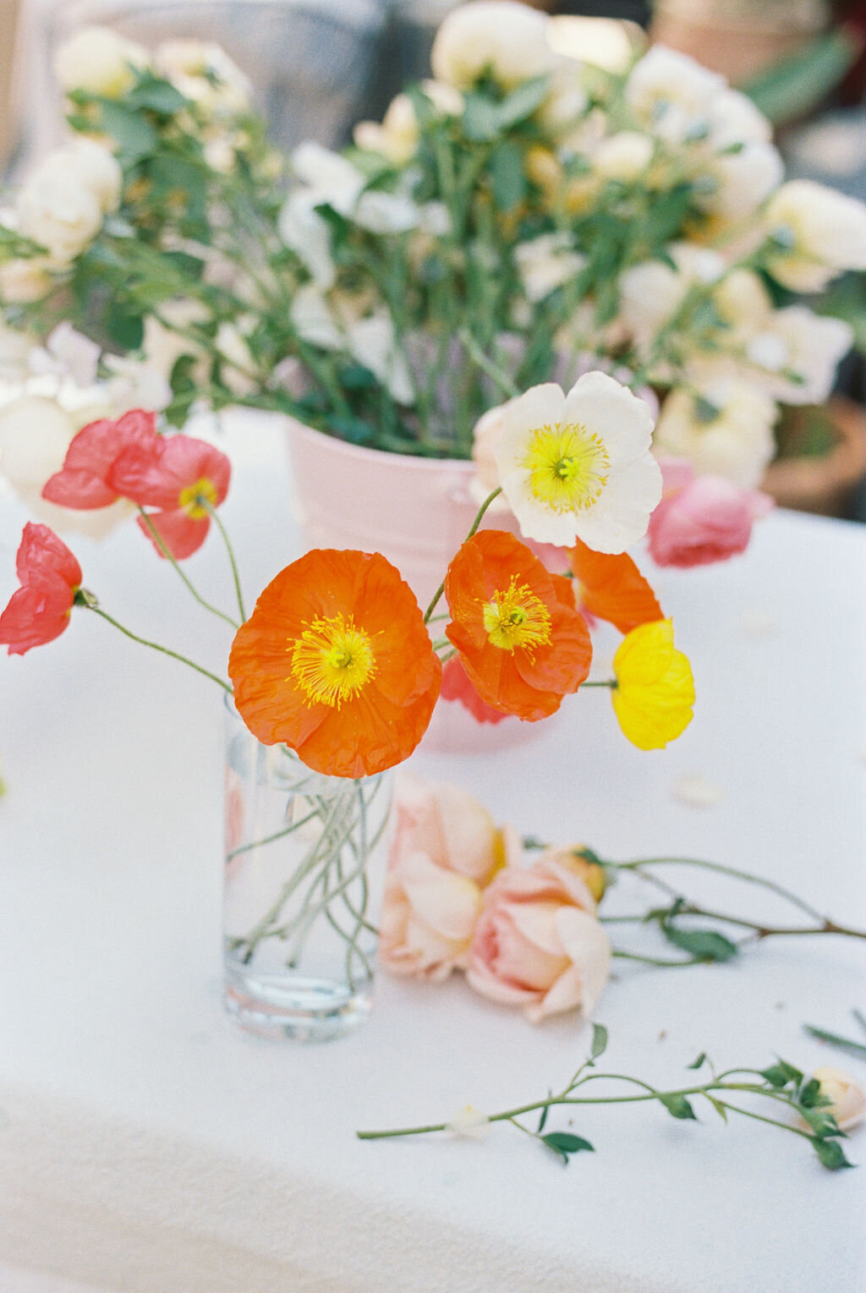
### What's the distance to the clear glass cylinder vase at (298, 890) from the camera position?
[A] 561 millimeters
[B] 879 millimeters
B

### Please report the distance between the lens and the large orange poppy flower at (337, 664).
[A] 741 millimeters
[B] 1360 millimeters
A

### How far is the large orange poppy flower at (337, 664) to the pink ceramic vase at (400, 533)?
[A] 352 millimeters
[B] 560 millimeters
A

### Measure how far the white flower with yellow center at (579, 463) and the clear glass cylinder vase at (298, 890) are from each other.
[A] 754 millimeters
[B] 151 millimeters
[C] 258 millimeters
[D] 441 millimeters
C

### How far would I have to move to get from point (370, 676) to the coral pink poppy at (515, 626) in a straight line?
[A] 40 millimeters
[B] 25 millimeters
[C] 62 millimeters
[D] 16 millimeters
C

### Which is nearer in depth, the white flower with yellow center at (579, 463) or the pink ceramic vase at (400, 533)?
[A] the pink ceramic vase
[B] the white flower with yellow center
B

